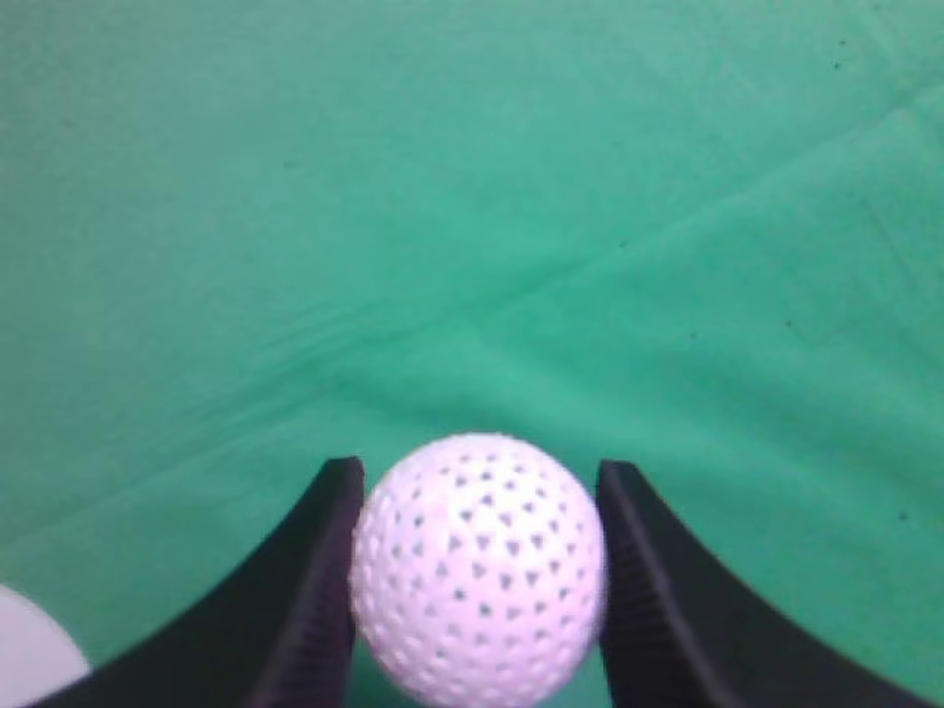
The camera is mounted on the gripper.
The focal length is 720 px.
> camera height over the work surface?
It's 21.9 cm up.
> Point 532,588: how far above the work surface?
Its height is 12.6 cm.
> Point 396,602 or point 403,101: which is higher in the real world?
It's point 396,602.
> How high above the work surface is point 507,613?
Its height is 12.8 cm.
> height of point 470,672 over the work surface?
It's 12.9 cm up.
